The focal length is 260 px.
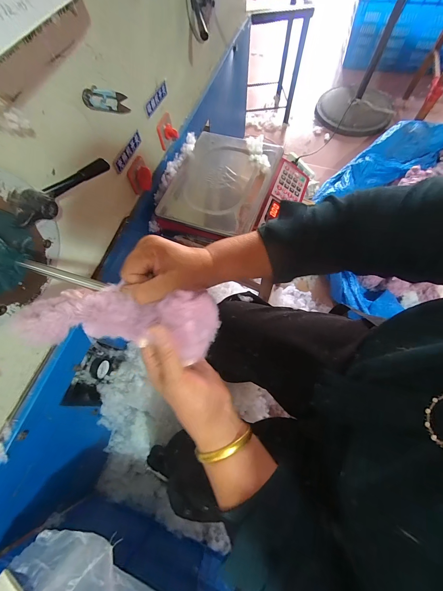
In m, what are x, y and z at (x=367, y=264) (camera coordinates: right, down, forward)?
(0.174, -0.037, 0.307)

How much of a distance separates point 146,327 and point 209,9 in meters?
0.83

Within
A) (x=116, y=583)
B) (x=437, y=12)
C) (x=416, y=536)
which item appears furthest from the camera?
(x=437, y=12)

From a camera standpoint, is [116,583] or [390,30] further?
[390,30]

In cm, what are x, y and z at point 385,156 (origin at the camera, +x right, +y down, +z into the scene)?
(77.3, -65.5, 121.8)

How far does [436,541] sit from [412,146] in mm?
1585

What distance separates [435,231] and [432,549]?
0.25m

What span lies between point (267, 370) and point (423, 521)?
298 millimetres

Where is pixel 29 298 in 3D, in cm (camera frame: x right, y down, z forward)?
(-28.5, 0.5, 38.3)

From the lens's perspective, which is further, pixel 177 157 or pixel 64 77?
pixel 177 157

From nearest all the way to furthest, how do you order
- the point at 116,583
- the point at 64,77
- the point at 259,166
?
the point at 64,77
the point at 116,583
the point at 259,166

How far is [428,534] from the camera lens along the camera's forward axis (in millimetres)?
149

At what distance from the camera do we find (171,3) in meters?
0.52

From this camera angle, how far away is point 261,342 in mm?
444

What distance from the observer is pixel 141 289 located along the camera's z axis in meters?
0.27

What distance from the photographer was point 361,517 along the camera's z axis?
0.20m

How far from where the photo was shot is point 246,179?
2.096 ft

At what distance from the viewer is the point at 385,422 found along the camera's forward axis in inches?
8.03

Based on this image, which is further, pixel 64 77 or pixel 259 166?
pixel 259 166

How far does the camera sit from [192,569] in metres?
0.60

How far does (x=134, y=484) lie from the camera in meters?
0.77

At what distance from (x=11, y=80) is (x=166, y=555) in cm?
93.0

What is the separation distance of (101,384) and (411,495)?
651 mm
